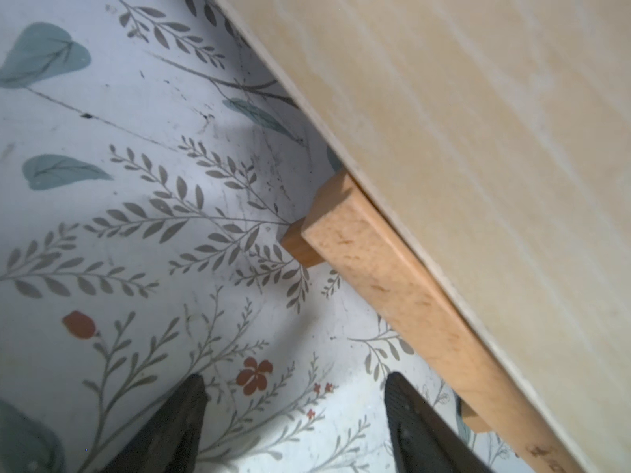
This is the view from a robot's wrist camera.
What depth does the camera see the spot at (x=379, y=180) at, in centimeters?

7 centimeters

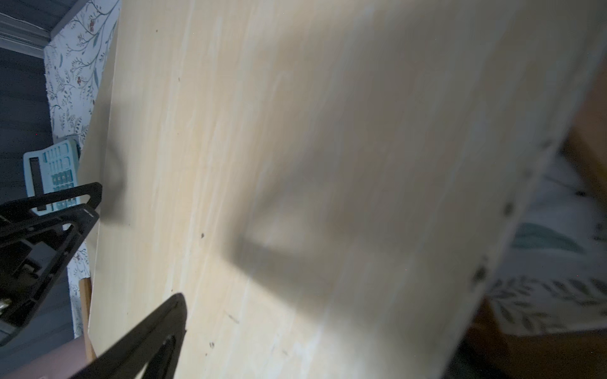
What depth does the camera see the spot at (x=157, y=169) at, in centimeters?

15 centimeters

